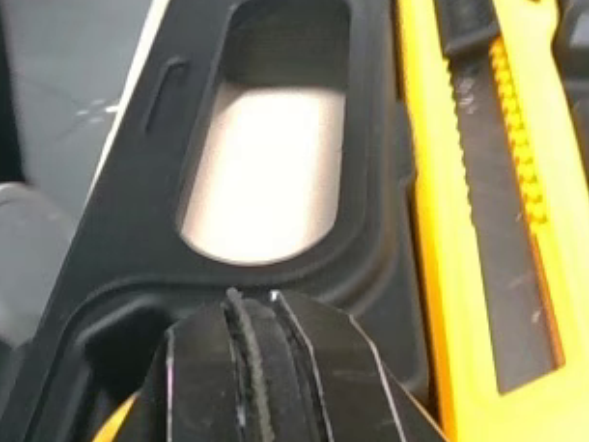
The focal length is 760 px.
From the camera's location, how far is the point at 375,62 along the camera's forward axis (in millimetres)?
163

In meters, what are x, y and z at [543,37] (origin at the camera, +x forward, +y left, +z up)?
(0.171, -0.053, 0.039)

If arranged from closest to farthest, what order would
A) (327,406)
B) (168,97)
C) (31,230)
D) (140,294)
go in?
(327,406) → (140,294) → (168,97) → (31,230)

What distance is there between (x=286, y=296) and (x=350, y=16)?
0.344 ft

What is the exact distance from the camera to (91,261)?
0.125 meters

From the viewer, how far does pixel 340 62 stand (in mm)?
187

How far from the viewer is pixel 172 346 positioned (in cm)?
7.9

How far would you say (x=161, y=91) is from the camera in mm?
158

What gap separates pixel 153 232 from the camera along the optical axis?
13.0 cm

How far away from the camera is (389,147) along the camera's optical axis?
0.147 meters

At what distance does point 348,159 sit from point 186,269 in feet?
0.128

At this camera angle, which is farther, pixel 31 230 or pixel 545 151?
pixel 31 230

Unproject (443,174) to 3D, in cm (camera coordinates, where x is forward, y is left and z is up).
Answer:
(14.2, -2.7, 0.8)

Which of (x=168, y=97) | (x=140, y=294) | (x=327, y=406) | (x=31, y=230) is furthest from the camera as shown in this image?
(x=31, y=230)

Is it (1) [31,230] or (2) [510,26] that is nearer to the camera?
(2) [510,26]

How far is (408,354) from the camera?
118 millimetres

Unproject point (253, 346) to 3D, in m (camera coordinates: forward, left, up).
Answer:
(0.076, 0.004, -0.013)

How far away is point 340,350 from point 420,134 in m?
0.084

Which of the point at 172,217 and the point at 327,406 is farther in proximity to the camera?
the point at 172,217

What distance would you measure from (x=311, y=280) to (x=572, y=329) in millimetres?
39

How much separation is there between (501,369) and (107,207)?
71 mm

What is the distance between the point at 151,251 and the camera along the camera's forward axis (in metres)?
0.127

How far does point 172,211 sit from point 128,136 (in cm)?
2.3
